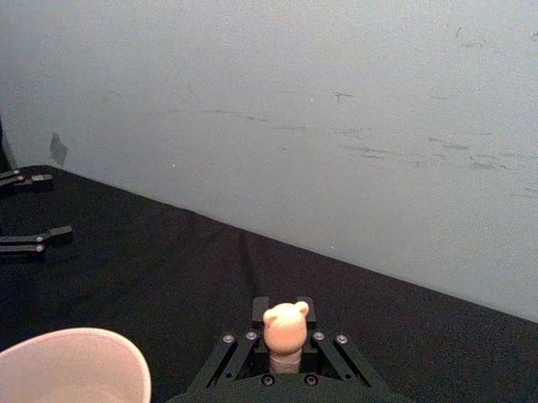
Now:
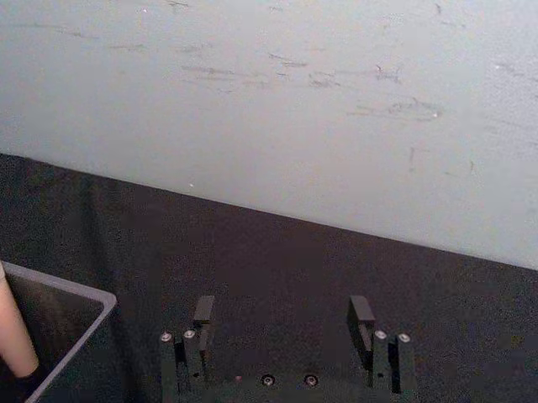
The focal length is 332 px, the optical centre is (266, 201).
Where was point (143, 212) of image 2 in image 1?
[292, 273]
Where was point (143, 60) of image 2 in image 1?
[303, 138]
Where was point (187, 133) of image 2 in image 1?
[335, 201]
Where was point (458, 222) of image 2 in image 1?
out of view
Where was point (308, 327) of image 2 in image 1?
out of view
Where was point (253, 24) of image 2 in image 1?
[414, 111]
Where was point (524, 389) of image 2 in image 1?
out of view
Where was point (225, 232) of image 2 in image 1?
[372, 302]
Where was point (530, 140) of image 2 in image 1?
out of view
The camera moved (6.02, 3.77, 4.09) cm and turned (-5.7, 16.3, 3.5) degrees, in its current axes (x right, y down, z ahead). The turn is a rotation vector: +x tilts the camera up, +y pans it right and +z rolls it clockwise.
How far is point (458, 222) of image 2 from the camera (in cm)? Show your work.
In image 1: out of view, so can't triangulate
Depth by eye ≈ 38.3 cm
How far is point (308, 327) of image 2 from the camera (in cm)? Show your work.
In image 1: out of view, so can't triangulate
Depth by eye ≈ 28.0 cm
